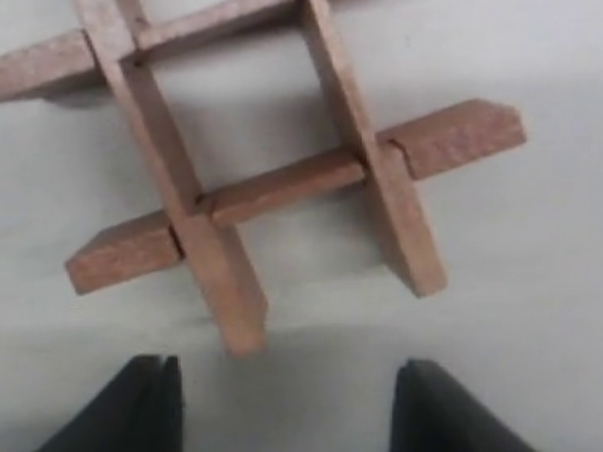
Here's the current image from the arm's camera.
how far apart the wooden lattice puzzle near (253, 122) and the point at (459, 257)
Measure in centimetres. Digits only.
4.5
How far do you reckon the point at (295, 338) is from the point at (529, 219) (centimetres)? Digits only.
4.9
The point at (521, 279) from the point at (75, 148), distance (centimetres)? Digits only.
8.5
how about the point at (529, 219), is it farther than 6 cm from the camera
Yep.
Give me the range from the camera to the wooden lattice puzzle near (253, 122). Measure in centimetres. Digits only.
14.1
Estimate the distance from the camera to the point at (459, 257). Measure in centimetres. Digits only.
14.5
Camera distance of the point at (521, 279) (centimetres)? Digits only.
14.5
Let me know the depth of the point at (295, 338). Measure in centimetres. Digits only.
14.8
